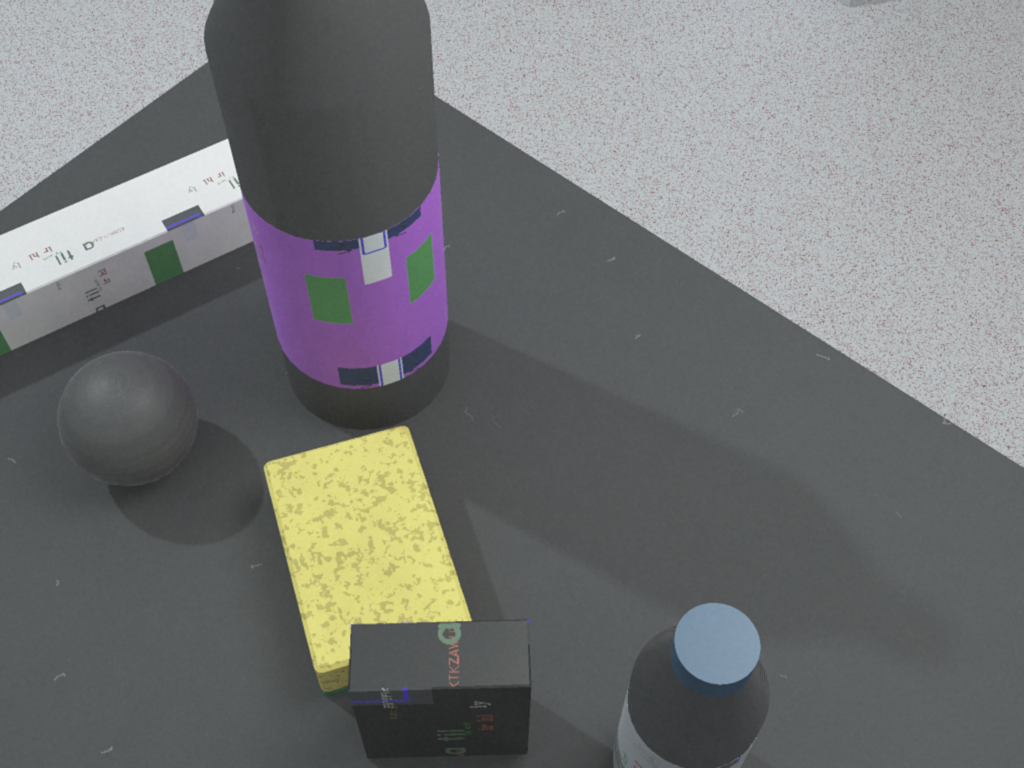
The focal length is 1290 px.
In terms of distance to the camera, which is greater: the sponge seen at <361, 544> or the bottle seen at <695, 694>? the sponge
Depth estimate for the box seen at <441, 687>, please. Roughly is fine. 51 centimetres
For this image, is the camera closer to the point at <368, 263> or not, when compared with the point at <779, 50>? yes
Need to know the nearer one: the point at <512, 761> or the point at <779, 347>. the point at <512, 761>
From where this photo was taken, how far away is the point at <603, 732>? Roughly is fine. 59 centimetres
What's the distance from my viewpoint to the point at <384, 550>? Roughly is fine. 60 centimetres
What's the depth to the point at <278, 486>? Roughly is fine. 62 centimetres
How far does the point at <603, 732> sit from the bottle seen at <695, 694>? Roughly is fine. 14 centimetres
